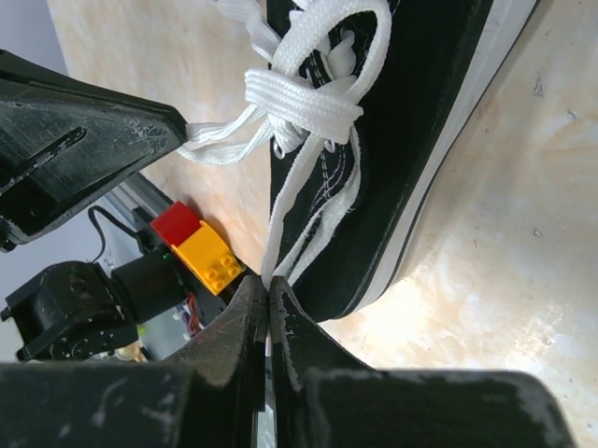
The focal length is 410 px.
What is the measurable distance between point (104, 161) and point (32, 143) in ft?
0.089

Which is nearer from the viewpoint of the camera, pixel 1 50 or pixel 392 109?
pixel 392 109

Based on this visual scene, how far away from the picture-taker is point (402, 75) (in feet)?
0.391

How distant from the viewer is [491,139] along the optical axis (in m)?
0.136

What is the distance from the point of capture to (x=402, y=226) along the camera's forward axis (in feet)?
0.504

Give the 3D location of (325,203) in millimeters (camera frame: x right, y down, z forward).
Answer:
(10, -7, 150)

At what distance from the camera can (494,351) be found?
0.557 ft

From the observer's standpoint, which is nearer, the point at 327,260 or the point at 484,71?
the point at 484,71

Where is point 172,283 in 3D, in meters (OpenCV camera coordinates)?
(-0.128, 0.060, 0.401)

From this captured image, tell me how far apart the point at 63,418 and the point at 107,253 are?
728mm

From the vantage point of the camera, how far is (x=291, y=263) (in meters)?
0.173

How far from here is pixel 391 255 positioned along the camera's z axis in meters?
0.164

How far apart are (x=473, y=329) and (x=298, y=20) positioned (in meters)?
0.140

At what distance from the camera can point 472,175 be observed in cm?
14.6

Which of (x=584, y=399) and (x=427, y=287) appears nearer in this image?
(x=584, y=399)

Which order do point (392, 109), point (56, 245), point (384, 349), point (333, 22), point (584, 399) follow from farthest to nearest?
1. point (56, 245)
2. point (384, 349)
3. point (584, 399)
4. point (392, 109)
5. point (333, 22)

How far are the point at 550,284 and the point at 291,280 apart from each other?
0.314ft

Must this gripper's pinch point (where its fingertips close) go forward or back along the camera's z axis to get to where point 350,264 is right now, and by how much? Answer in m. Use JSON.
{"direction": "forward", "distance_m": 0.020}

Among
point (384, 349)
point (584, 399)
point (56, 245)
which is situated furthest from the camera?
point (56, 245)

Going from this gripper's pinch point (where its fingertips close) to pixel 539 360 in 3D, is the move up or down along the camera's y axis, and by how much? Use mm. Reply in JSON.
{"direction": "down", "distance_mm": 30}

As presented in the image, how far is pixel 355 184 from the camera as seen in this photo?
0.428 ft

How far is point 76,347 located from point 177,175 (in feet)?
0.557

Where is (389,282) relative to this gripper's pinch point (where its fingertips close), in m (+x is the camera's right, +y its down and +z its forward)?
(0.052, 0.005, 0.034)

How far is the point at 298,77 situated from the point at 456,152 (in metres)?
0.069

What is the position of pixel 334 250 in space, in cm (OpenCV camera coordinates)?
(1.5, 1.1, 17.0)

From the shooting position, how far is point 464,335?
0.179m

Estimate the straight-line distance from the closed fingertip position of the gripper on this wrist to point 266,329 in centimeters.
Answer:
4.2
